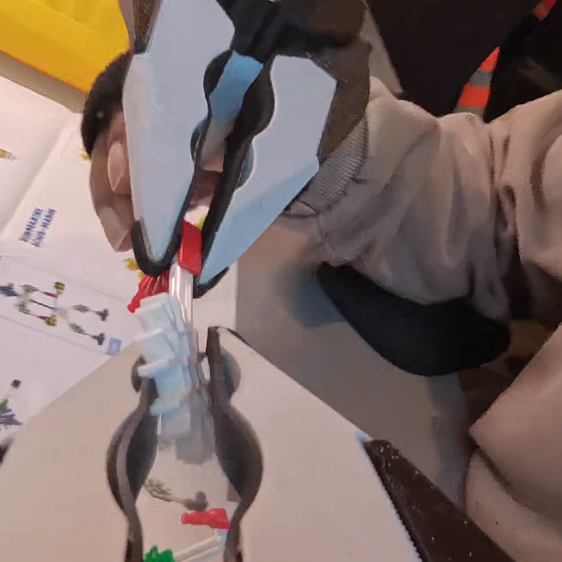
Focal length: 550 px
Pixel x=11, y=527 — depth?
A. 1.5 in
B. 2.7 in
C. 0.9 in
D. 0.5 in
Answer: B
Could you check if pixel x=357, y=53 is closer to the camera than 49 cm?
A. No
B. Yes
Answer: B
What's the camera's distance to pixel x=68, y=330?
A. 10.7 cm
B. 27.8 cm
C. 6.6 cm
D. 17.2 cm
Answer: B
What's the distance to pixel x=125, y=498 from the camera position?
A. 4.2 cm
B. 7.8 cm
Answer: B
